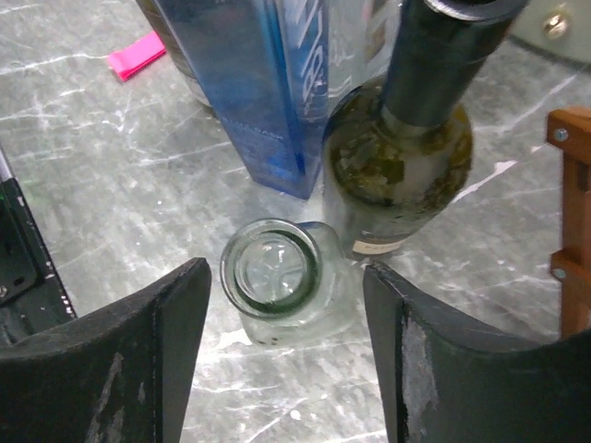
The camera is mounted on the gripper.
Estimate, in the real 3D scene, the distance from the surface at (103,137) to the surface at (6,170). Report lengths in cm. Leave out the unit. 10.6
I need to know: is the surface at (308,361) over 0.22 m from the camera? Yes.
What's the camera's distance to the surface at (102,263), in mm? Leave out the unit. 386
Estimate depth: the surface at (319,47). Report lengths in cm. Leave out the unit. 21.3
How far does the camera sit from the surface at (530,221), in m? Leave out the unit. 0.364
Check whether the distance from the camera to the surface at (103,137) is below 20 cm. No.
